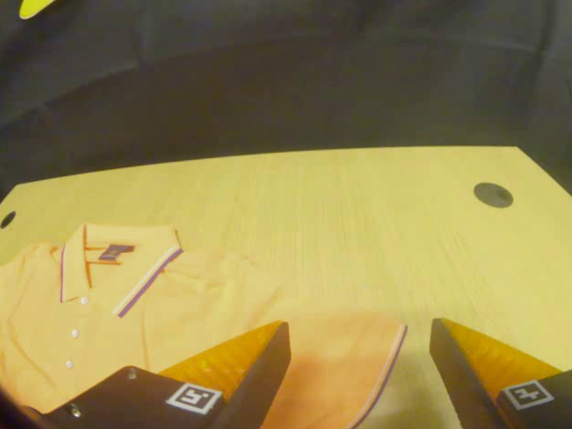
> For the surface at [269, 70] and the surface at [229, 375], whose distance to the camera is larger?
the surface at [269, 70]
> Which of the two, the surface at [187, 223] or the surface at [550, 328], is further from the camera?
the surface at [187, 223]
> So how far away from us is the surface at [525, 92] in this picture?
31.4 centimetres
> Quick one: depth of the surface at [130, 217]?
36.1 centimetres
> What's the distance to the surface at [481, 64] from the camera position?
31.3 centimetres
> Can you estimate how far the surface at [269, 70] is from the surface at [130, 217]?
30.5 centimetres
